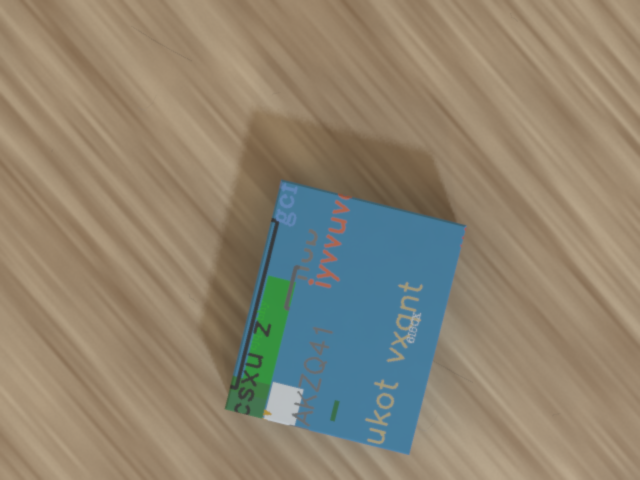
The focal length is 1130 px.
Prompt: What's the camera depth reading for the box at (x=345, y=317)?
(A) 61 centimetres (B) 91 centimetres (C) 41 centimetres
Response: (C)

Prompt: What's the camera depth reading for point (x=516, y=379)?
(A) 79 centimetres (B) 44 centimetres
Response: (B)

Prompt: What's the camera depth reading for point (x=420, y=223)?
(A) 41 centimetres (B) 67 centimetres
Response: (A)

Prompt: What's the camera depth reading for point (x=319, y=413)?
(A) 41 centimetres (B) 19 centimetres
Response: (A)

Prompt: What's the camera depth reading for point (x=428, y=362)?
(A) 80 centimetres (B) 41 centimetres
Response: (B)

Prompt: What's the camera depth reading for point (x=61, y=350)?
(A) 44 centimetres (B) 21 centimetres
Response: (A)

Prompt: So how far is point (x=428, y=362) from the box at (x=345, y=317)?
(A) 12 centimetres (B) 2 centimetres (C) 6 centimetres (D) 3 centimetres
Response: (D)

Prompt: From the camera, how far is point (x=399, y=437)?
(A) 19 centimetres (B) 41 centimetres (C) 9 centimetres
Response: (B)

